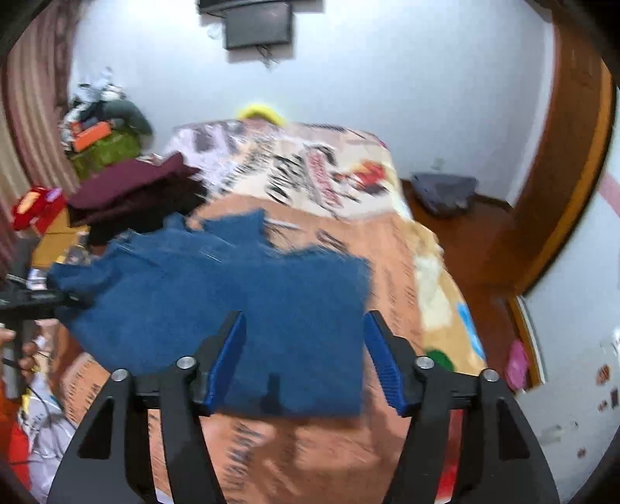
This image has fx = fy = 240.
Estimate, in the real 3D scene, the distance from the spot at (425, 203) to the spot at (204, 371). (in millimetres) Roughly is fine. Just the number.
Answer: 1571
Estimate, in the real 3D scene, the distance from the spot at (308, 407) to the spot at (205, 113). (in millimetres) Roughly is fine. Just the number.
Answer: 1716
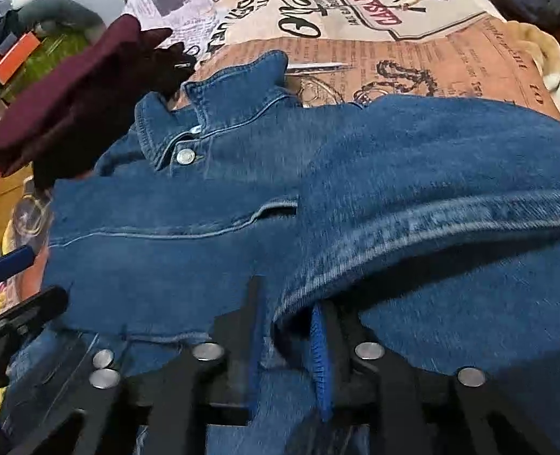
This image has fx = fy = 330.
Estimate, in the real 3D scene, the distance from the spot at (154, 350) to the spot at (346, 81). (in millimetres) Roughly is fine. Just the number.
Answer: 314
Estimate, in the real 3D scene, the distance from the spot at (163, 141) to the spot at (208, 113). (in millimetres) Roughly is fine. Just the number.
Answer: 55
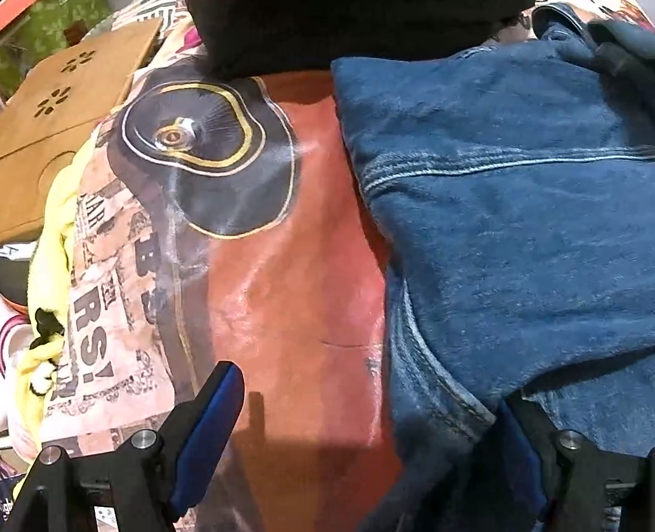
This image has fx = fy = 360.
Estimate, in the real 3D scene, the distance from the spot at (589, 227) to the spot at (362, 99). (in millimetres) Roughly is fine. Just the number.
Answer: 123
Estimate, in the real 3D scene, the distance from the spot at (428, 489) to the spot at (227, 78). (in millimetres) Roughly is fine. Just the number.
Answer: 237
